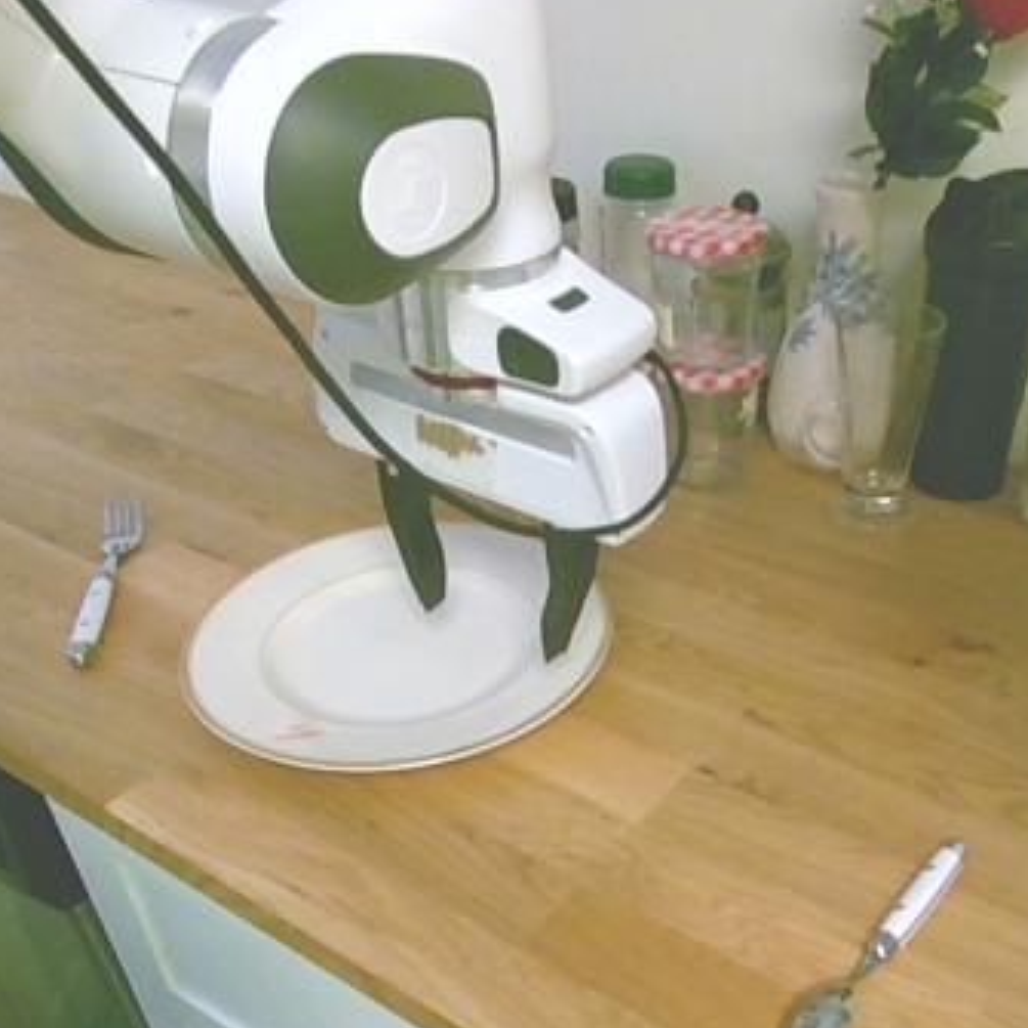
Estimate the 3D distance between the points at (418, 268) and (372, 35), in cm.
7.7
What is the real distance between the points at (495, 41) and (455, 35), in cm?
2.1
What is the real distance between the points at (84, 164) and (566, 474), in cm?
22.5
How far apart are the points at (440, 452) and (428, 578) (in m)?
0.095
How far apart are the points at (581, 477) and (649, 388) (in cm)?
5.1
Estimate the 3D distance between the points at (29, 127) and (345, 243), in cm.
12.8
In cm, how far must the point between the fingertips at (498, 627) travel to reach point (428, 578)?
4.8
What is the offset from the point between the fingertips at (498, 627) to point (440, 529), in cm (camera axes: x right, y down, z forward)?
-3.1, -5.4, -1.1
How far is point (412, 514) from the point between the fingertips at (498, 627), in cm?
7.9
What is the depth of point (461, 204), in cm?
45.3
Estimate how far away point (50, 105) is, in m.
0.437
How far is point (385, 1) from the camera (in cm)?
42.6
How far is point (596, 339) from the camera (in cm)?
52.1
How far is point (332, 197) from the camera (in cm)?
41.2
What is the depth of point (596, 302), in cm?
53.9
